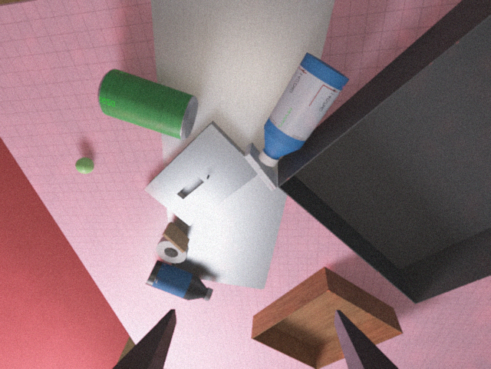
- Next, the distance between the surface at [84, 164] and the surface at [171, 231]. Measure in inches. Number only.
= 8
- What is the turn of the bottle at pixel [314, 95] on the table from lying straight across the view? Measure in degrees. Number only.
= 63
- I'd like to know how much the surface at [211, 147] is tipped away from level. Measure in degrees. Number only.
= 0
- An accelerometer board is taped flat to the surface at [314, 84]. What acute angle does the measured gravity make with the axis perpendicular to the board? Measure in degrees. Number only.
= 15
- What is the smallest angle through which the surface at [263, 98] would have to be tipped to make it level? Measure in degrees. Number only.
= 0
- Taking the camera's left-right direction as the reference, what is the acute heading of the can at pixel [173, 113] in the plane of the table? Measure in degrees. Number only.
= 17
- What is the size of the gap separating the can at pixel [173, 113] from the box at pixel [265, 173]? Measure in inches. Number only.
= 4
